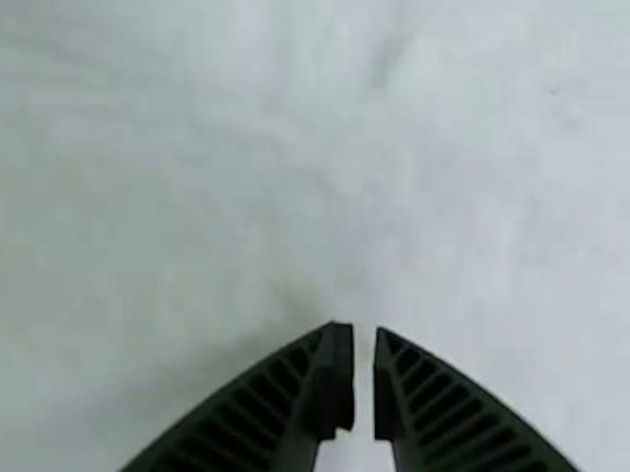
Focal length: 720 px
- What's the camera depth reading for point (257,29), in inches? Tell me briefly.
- Somewhere near 5.5 in.
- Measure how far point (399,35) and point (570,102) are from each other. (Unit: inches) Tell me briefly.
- Best guess: 1.4 in.
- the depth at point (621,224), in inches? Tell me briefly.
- 5.2 in from the camera.
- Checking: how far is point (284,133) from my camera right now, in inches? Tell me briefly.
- The camera is 5.5 in from point (284,133).
